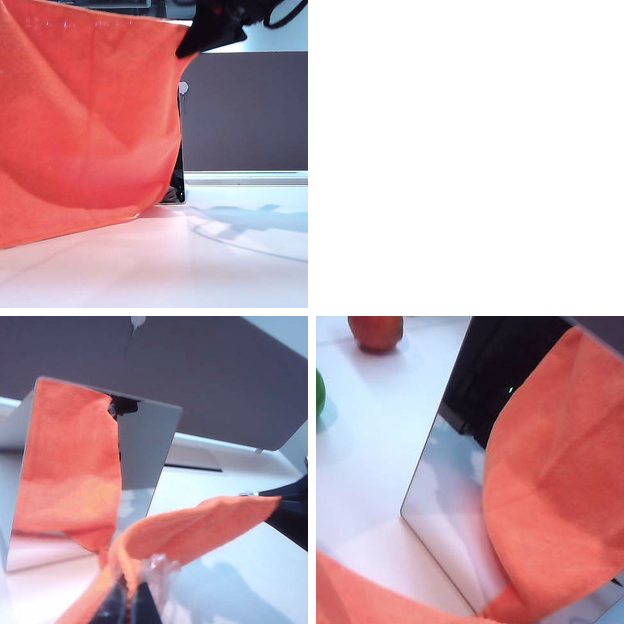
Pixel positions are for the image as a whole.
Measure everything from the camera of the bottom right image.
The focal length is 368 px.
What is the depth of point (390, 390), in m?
0.48
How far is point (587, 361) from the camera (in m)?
0.20
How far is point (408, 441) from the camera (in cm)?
43.8
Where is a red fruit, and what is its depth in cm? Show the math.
Pixel: (376, 325)
Endpoints: (351, 329), (403, 329)
Size in the image = 403 − 351 = 52 px
Actual size ≈ 6.8 cm
Depth = focal length × actual size ÷ size in the image = 368 × 6.8 ÷ 52 = 48.1 cm
